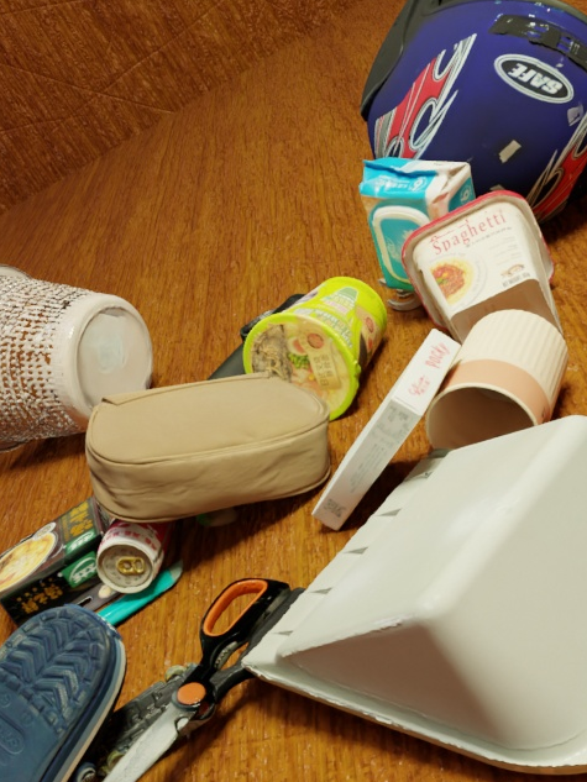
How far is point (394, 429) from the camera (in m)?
0.832
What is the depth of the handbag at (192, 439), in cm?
96.0
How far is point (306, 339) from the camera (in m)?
1.004
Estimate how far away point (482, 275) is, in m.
0.901
